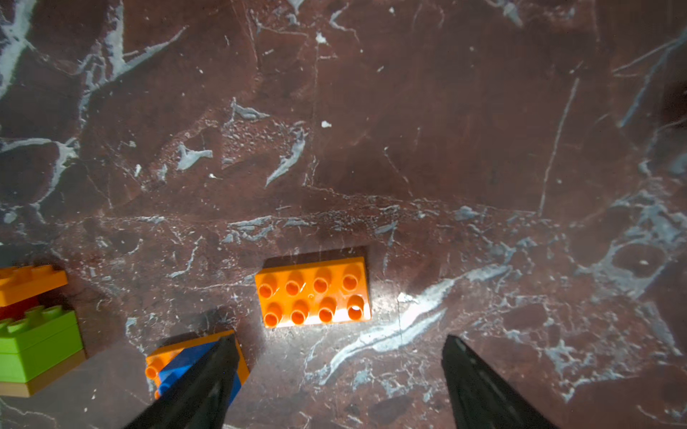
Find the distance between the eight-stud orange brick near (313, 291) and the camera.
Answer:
Depth: 5.4 inches.
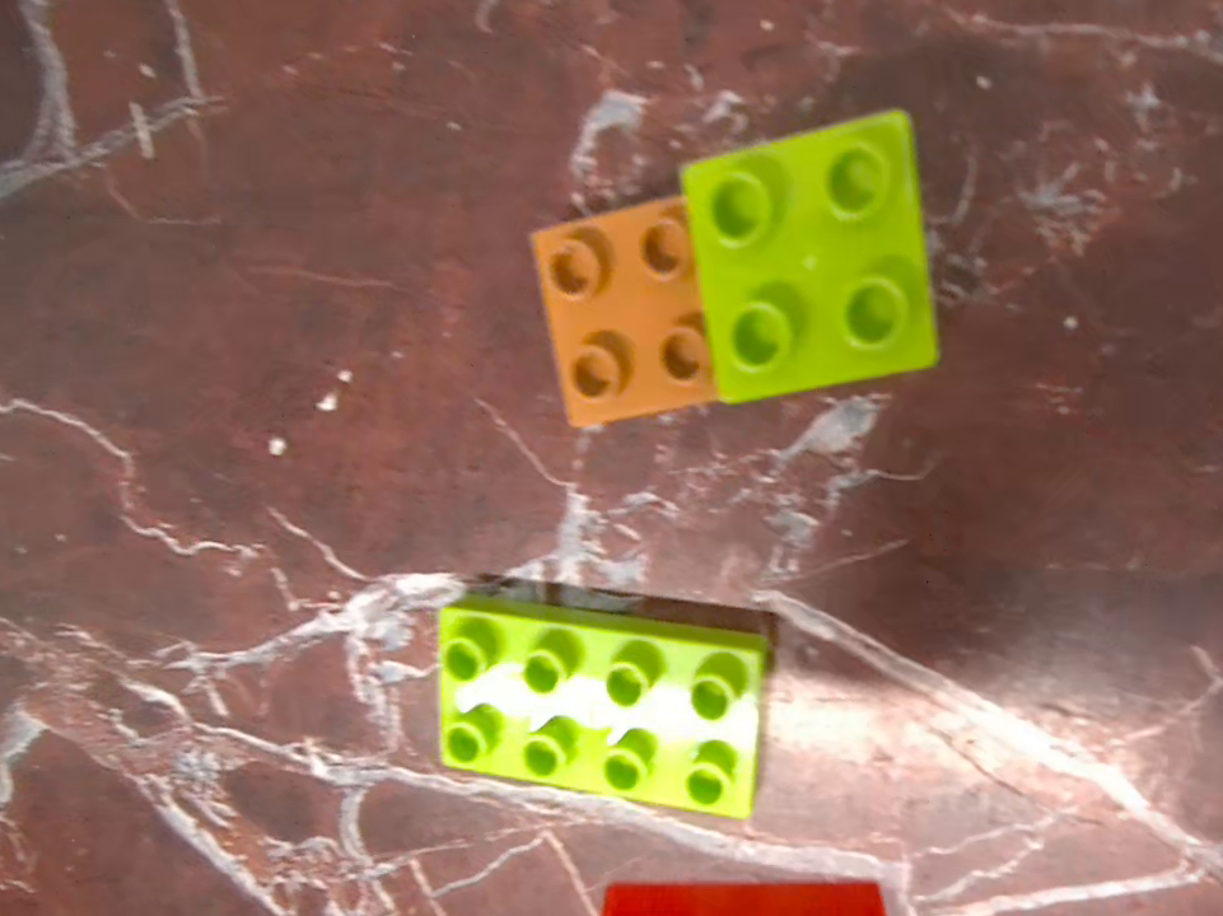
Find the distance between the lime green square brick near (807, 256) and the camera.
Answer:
Depth: 4.7 inches.
